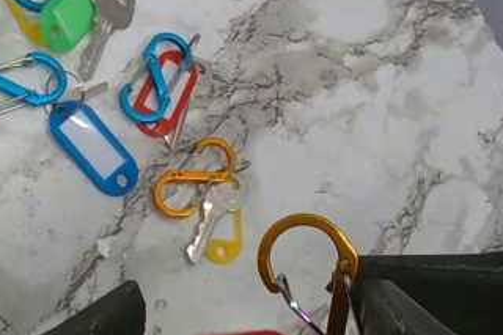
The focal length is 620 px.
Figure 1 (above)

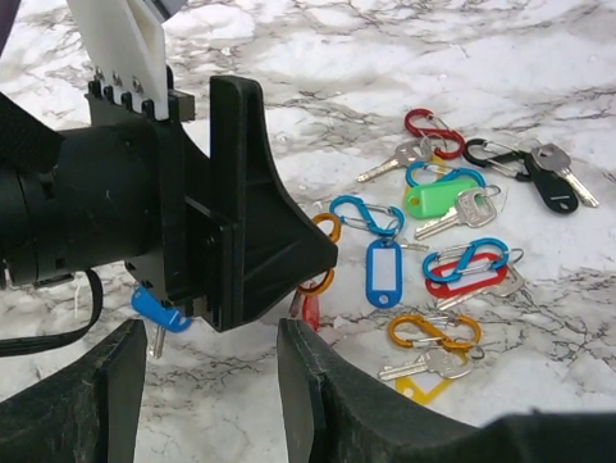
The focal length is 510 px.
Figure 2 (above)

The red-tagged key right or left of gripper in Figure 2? right
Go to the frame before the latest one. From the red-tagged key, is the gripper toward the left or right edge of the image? right
